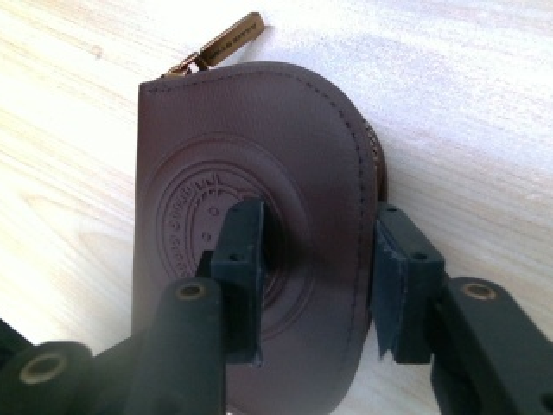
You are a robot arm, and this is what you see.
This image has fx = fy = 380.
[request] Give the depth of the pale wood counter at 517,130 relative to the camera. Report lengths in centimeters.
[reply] Maybe 10.6 cm.
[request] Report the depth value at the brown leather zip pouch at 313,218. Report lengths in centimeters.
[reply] 10.2 cm.
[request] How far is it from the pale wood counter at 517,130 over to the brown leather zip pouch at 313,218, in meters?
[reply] Just about 0.063 m.
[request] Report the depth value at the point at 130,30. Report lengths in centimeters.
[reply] The depth is 15.0 cm.
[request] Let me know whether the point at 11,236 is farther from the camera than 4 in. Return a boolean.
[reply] true
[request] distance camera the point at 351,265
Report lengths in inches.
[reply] 3.3 in, roughly.
